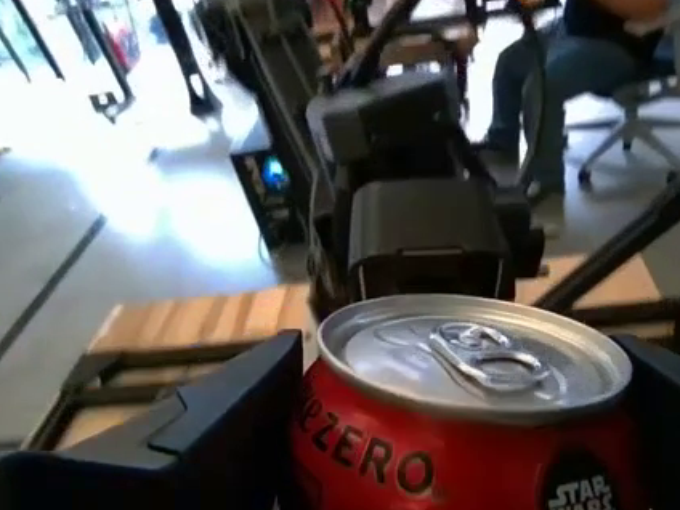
The point at (0, 199) — depth?
(a) 3.5 m
(b) 7.0 m
Answer: (a)
Camera-to-point at (600, 182) range?
(a) 2.2 m
(b) 1.0 m
Answer: (a)
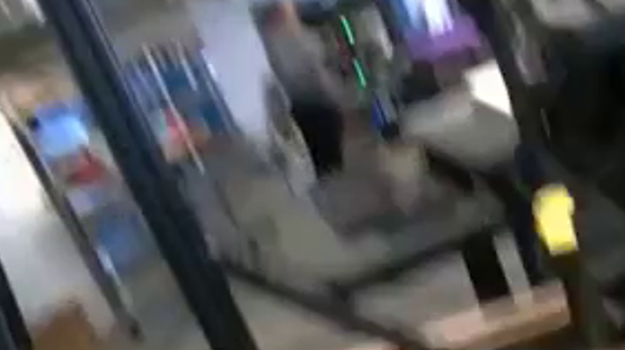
The point at (96, 317) — depth?
(a) 4.3 m
(b) 6.7 m
Answer: (a)
Camera-to-point at (18, 264) range?
(a) 4.1 m
(b) 2.3 m
Answer: (a)
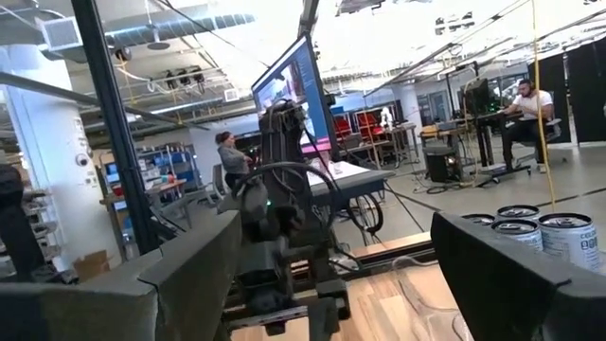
The point at (277, 178) — depth?
(a) 0.5 m
(b) 0.9 m
Answer: (a)
Camera-to-point at (535, 167) range?
(a) 2.9 m
(b) 1.2 m
(c) 1.8 m
(d) 4.5 m
Answer: (d)
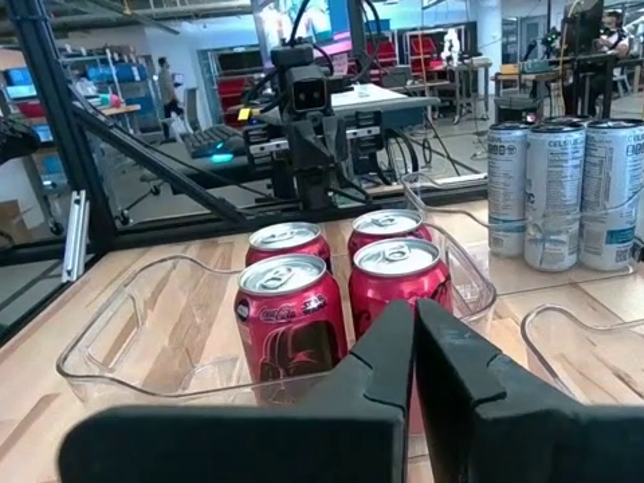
The point at (90, 28) — depth?
(a) 6.9 m
(b) 10.8 m
(c) 4.4 m
(d) 16.9 m
Answer: (c)
Camera-to-point at (399, 47) range?
(a) 21.2 m
(b) 4.7 m
(c) 2.2 m
(d) 9.9 m
Answer: (b)
